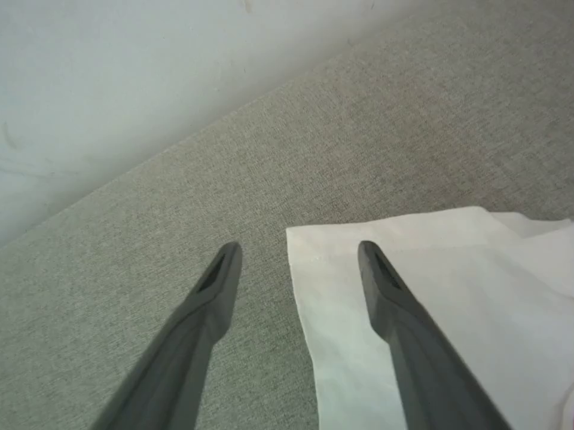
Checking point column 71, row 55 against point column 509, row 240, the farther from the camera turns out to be point column 71, row 55.
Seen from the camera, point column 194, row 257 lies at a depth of 16.2 cm.
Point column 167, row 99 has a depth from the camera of 28.5 cm.
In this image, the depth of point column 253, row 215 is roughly 16.1 cm.
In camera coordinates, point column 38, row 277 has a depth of 18.6 cm.
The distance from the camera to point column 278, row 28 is 25.5 cm.
